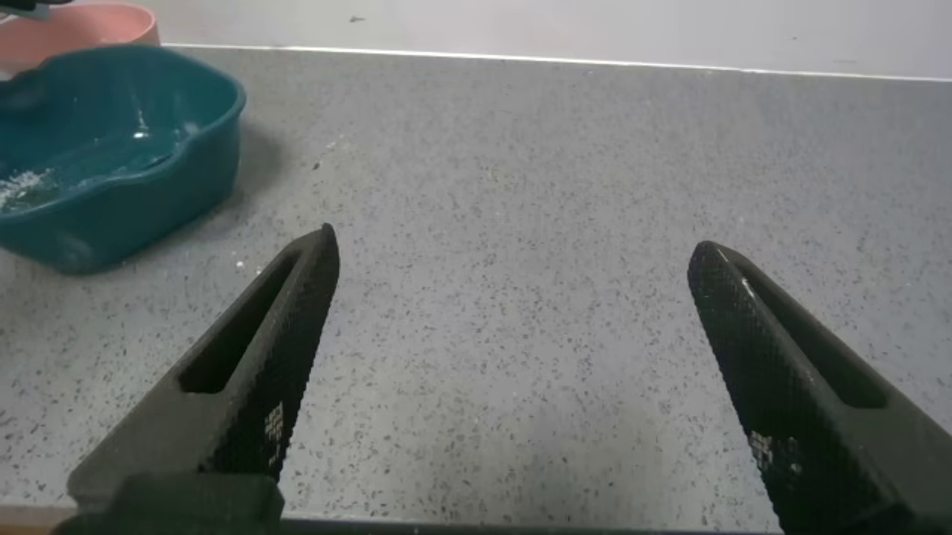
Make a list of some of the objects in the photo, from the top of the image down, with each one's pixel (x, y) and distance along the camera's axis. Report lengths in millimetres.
pink plastic bowl: [24, 43]; 480 mm
teal plastic basin: [106, 153]; 433 mm

